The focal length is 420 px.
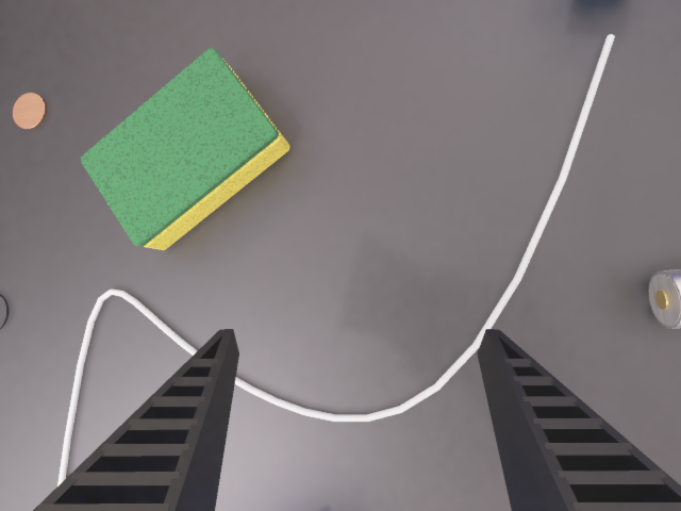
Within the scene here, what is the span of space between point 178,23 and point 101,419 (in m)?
0.24

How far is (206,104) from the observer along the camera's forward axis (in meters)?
0.22

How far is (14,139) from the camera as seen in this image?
10.83 inches

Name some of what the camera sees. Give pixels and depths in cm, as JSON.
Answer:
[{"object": "coin", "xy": [29, 111], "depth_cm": 27.3}, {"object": "sponge", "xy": [183, 152], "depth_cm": 22.3}]

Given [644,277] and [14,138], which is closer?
[644,277]

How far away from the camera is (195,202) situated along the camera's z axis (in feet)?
0.73

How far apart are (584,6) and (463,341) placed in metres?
0.18

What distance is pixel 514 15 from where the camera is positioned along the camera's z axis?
0.23 metres

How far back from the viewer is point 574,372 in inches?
8.13

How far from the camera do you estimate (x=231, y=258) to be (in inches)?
9.54

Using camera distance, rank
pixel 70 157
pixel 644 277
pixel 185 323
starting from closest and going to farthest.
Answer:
pixel 644 277 → pixel 185 323 → pixel 70 157

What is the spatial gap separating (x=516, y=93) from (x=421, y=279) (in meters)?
0.11

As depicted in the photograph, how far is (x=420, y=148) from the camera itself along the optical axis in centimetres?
22.9

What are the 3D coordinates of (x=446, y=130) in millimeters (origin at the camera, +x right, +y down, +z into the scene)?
(57, -67, 227)

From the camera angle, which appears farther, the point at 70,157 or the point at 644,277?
the point at 70,157

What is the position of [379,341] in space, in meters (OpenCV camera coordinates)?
(0.021, 0.045, 0.224)

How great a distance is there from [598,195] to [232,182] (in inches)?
7.44

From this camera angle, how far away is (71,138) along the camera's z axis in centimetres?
26.8
